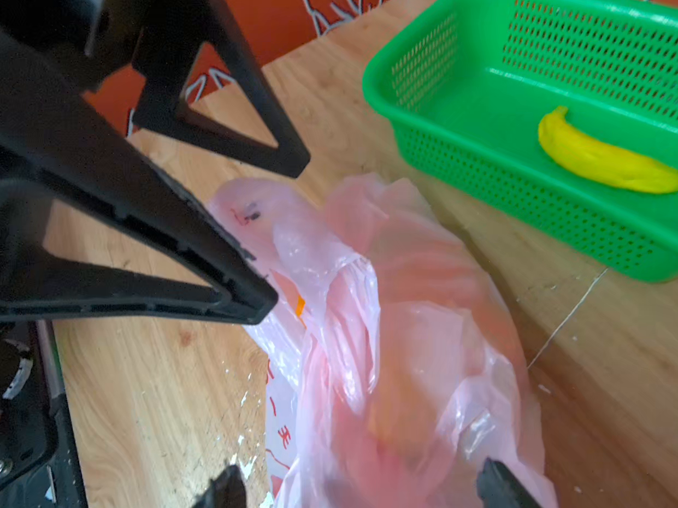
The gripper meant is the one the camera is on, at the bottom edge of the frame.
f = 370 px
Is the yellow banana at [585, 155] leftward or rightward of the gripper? right
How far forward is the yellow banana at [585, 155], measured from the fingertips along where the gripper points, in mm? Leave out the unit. 320
